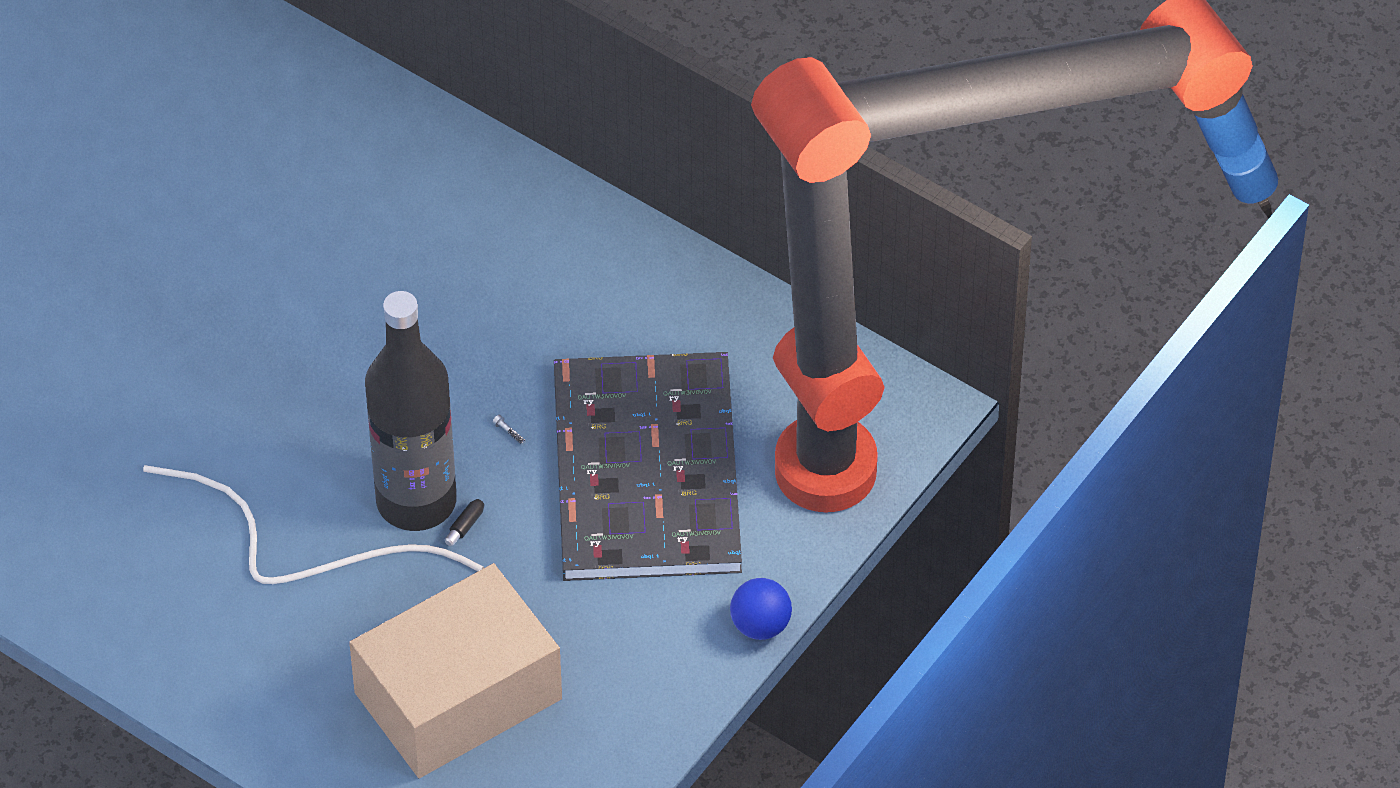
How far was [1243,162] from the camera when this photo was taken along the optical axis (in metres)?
4.859

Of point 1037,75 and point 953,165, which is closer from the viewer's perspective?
point 1037,75

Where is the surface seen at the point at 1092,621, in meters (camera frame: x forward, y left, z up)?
(4.569, -0.341, -0.198)

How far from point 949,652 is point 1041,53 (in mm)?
640

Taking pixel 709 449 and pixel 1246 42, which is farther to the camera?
pixel 1246 42

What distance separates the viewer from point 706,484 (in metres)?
4.914

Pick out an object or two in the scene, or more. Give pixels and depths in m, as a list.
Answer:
- book [646,466]: 4.926 m
- ball [760,608]: 4.790 m

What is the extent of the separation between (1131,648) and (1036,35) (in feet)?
5.705

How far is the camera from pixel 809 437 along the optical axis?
485.8 cm

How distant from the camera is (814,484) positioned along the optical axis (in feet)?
16.052

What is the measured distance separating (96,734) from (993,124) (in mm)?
1323

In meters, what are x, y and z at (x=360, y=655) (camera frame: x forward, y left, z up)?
(4.721, 0.305, -0.235)

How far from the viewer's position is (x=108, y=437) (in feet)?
16.307

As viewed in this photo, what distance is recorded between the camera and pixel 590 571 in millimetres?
4865

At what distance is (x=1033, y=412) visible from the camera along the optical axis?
5.998 meters

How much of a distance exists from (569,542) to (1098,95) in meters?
0.657

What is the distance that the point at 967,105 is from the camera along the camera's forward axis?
14.984 feet

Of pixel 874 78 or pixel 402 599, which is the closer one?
pixel 874 78
